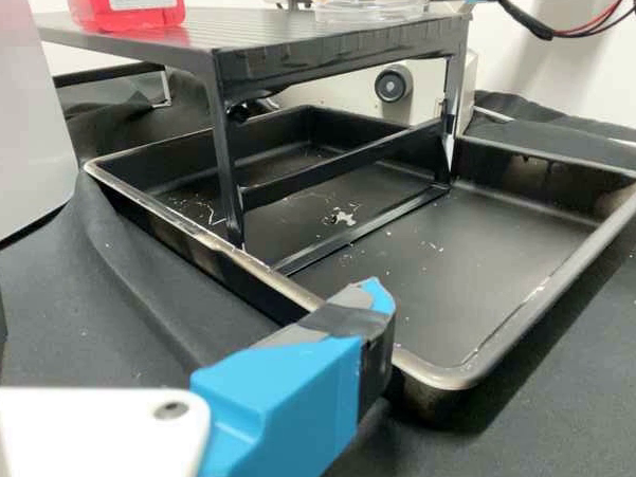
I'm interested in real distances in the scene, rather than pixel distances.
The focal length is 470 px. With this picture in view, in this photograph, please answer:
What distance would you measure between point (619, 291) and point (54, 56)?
30.22 inches

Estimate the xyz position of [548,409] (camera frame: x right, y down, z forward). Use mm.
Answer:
(106, 79, 221)

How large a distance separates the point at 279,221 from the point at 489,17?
18.39 inches

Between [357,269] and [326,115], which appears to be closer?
[357,269]

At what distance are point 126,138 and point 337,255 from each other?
39.4 cm

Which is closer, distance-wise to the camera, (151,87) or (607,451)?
(607,451)

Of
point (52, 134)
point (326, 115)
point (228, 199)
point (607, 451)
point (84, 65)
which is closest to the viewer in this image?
point (607, 451)

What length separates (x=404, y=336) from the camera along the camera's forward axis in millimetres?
266

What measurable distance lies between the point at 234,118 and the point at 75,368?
0.511 ft

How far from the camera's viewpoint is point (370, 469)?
196mm

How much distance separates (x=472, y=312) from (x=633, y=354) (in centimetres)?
8.0

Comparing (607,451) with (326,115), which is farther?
(326,115)

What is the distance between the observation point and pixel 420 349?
0.257 metres

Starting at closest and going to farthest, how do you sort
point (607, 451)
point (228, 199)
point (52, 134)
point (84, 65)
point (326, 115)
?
point (607, 451) < point (228, 199) < point (52, 134) < point (326, 115) < point (84, 65)

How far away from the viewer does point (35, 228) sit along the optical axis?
0.384m

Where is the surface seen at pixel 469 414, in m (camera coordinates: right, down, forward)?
(0.069, 0.081, 0.219)

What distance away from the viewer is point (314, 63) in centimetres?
27.3

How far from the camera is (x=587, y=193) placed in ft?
1.197

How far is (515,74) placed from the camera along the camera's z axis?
0.653 m

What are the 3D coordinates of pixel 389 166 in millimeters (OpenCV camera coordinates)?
(73, -73, 483)

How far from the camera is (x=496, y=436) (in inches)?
8.24

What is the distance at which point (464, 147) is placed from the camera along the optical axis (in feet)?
1.381

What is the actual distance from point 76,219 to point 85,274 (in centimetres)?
7.2
